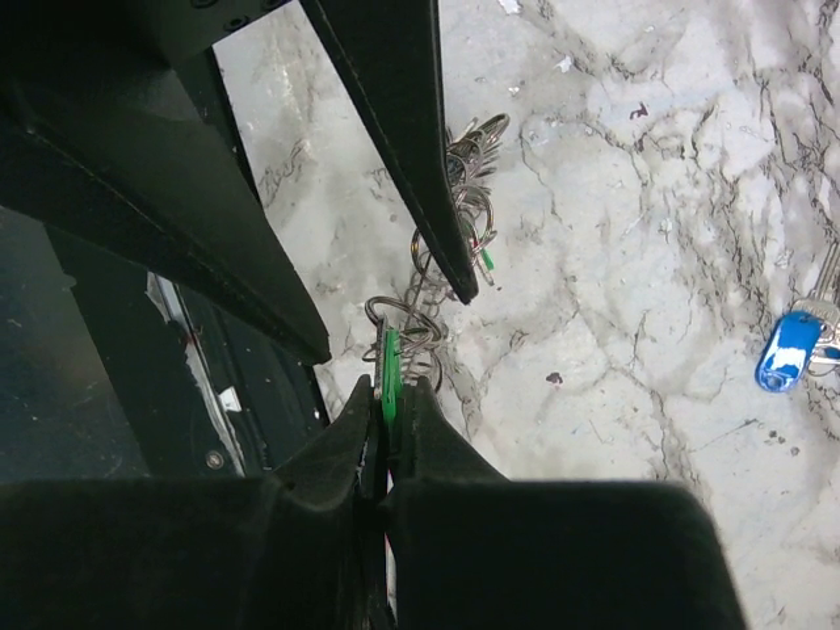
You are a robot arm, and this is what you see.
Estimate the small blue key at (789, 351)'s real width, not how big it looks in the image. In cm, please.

It measures about 2.4 centimetres.

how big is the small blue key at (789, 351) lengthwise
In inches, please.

1.9 inches end to end.

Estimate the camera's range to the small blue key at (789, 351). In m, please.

It's about 0.288 metres away.

